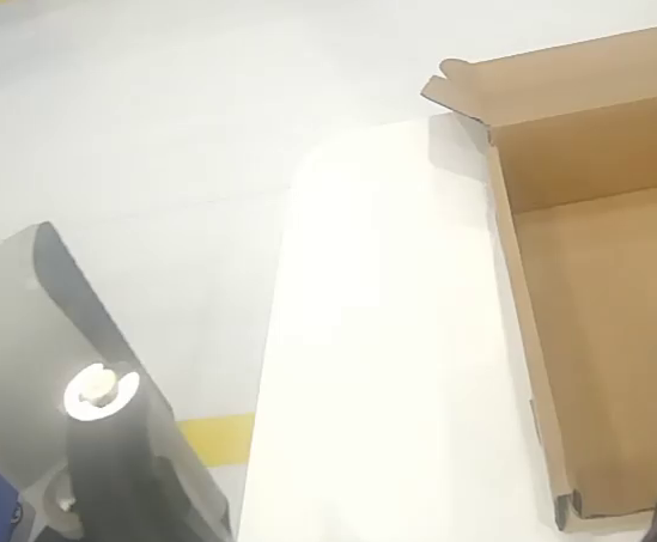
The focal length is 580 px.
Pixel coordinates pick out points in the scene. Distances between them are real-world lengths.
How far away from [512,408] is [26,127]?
93.63 inches

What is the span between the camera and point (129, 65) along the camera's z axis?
7.632 feet

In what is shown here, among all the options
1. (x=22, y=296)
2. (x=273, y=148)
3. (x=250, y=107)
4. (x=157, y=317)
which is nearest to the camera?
(x=22, y=296)

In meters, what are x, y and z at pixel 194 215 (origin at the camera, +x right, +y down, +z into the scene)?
(-0.368, -0.156, 1.670)

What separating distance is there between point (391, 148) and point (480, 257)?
143mm

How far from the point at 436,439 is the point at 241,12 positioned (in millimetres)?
2312

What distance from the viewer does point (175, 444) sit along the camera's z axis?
8.9cm

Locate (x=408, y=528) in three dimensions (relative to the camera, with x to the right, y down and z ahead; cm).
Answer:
(4.1, 13.3, 30.0)

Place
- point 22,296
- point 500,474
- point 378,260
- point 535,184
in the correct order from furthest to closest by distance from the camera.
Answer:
point 378,260, point 535,184, point 500,474, point 22,296

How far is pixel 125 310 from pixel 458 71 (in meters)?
1.225

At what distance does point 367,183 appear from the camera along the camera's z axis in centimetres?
46.3

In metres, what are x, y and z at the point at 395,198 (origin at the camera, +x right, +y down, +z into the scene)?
(0.052, -0.057, 0.446)

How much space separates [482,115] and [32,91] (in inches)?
98.86

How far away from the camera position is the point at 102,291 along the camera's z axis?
161.6cm

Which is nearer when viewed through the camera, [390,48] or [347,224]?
[347,224]

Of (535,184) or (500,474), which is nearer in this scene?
(500,474)

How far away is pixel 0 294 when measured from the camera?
3.75 inches

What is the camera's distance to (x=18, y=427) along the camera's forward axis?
0.086 metres

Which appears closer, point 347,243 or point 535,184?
point 535,184

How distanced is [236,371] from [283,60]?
1156 millimetres

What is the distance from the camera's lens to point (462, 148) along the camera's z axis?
460 millimetres

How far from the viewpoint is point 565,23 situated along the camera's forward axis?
5.254ft

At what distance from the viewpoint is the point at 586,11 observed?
160.6cm
